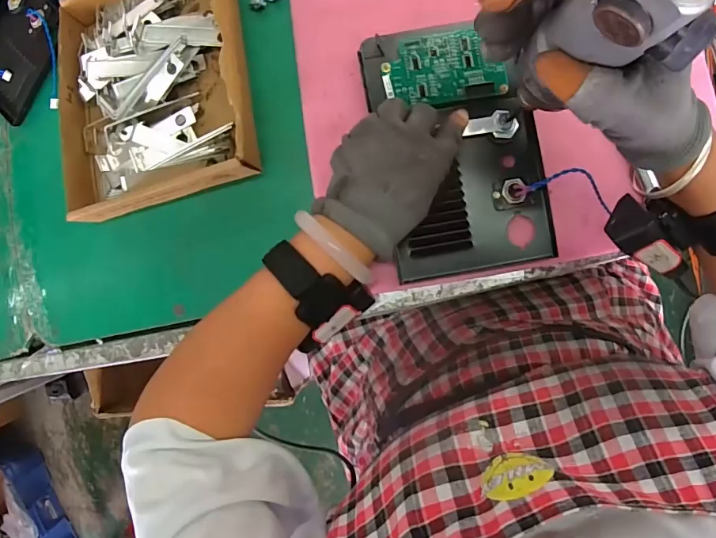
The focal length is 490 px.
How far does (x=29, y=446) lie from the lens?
3.848ft

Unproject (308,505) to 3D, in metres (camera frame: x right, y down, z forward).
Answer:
(-0.040, 0.169, 0.321)

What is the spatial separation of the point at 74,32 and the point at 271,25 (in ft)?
0.687

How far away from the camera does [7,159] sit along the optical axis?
16.69 inches

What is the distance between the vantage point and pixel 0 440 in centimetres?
115.6

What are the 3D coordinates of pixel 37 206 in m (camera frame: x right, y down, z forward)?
(-0.330, -0.058, 0.415)

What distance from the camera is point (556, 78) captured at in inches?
6.44

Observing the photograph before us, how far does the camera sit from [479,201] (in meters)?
0.369

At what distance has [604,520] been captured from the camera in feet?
0.653

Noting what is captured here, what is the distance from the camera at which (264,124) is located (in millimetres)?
392

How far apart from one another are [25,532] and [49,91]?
1.216 metres

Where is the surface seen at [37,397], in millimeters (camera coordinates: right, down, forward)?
(-958, 380, 1172)

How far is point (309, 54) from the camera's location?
1.266ft

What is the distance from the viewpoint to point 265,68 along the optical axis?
0.389 m
